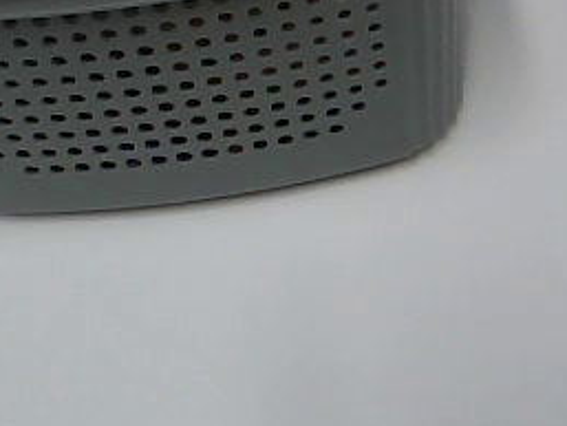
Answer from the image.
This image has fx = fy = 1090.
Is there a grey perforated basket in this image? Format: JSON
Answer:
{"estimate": true}
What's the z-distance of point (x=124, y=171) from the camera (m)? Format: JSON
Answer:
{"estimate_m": 0.441}
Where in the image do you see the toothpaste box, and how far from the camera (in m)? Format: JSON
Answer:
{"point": null, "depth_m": null}
